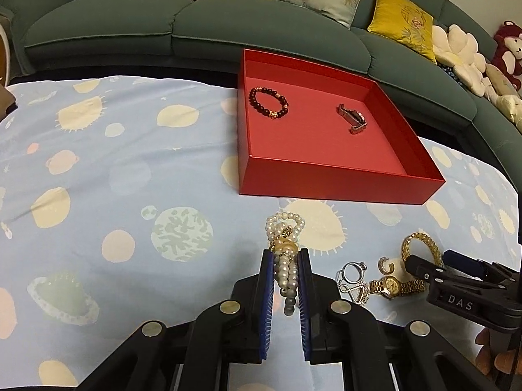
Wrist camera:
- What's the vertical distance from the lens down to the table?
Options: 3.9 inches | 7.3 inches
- 7.3 inches
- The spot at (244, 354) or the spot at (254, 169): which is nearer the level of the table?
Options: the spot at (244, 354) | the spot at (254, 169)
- the spot at (254, 169)
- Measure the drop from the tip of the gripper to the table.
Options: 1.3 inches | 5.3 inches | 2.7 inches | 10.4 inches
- 2.7 inches
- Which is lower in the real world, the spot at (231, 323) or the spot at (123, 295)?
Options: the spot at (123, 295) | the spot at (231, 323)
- the spot at (123, 295)
